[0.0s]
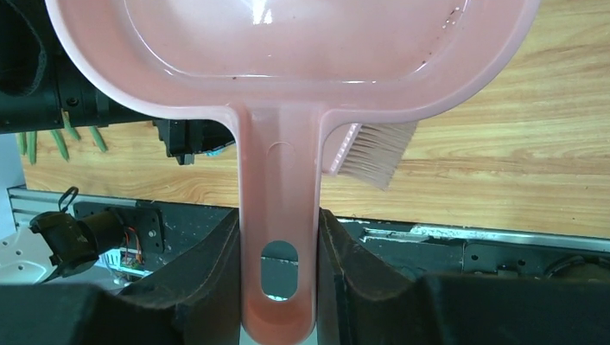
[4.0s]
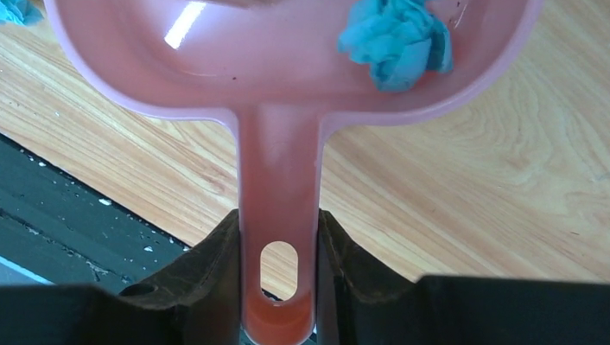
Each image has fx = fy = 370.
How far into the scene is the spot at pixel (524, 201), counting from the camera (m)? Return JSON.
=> {"value_m": 0.190}
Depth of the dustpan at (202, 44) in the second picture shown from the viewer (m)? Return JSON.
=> {"value_m": 0.127}
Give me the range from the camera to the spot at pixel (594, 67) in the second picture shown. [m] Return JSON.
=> {"value_m": 0.149}
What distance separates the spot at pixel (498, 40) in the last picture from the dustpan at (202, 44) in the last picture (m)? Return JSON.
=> {"value_m": 0.093}
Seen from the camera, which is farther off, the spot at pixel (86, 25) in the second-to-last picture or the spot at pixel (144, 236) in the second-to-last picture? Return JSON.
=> {"value": "spot at pixel (144, 236) in the second-to-last picture"}
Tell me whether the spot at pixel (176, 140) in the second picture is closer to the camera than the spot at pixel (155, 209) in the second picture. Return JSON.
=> {"value": true}
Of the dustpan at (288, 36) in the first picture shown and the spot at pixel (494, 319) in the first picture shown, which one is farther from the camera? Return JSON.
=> {"value": "dustpan at (288, 36) in the first picture shown"}
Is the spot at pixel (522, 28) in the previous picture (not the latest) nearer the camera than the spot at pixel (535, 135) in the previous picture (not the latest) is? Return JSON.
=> {"value": true}
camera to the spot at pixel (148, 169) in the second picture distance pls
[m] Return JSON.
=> {"value_m": 0.205}
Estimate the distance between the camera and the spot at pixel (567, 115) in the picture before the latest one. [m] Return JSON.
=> {"value_m": 0.338}
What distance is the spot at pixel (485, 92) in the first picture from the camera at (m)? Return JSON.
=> {"value_m": 0.357}
